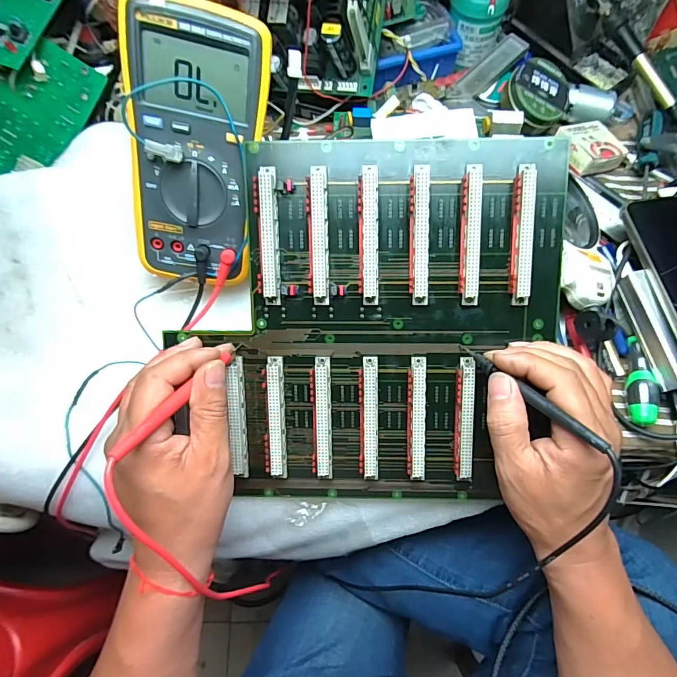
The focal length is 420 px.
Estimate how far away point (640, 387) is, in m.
0.35
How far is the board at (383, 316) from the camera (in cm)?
30.5
